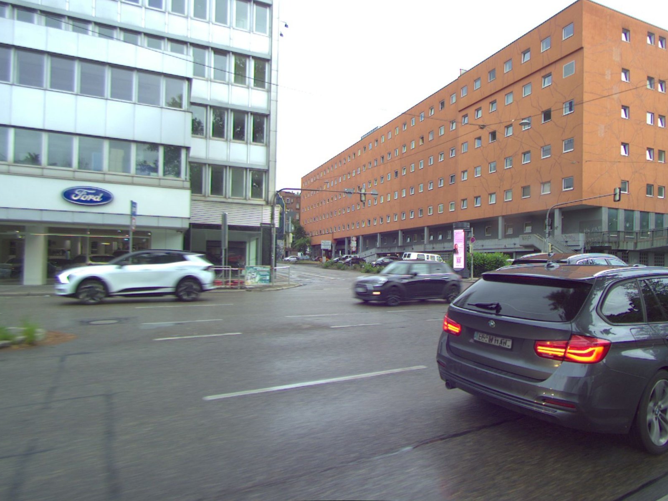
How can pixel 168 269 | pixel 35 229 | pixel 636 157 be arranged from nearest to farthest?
pixel 168 269 → pixel 35 229 → pixel 636 157

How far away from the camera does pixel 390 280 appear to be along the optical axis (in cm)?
1366

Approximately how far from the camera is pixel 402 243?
239 feet

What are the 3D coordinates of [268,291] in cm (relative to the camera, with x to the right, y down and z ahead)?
(-266, 162, 1693)

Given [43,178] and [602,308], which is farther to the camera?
[43,178]

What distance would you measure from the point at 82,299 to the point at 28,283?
28.9 feet

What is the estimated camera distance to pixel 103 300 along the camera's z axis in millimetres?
12412

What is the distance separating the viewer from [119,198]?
20569 millimetres

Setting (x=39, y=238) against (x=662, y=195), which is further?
(x=662, y=195)

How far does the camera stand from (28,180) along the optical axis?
19.2 m

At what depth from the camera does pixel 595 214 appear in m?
43.1

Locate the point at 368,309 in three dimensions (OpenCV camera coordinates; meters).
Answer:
(0.92, 1.51, 10.83)

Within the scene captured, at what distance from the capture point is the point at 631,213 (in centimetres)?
4479

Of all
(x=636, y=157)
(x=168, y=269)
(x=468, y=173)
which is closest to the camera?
(x=168, y=269)

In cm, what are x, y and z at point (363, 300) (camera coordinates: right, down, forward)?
(98, 157, 1335)

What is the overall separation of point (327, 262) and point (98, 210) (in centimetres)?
4261

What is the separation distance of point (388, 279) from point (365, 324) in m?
5.29

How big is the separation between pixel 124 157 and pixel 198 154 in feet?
13.4

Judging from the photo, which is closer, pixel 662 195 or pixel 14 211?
pixel 14 211

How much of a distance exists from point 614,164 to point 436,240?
25.8 metres

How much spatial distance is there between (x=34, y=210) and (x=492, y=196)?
48.4 metres

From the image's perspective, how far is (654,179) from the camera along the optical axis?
46.3m

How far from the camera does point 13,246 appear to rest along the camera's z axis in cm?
4480
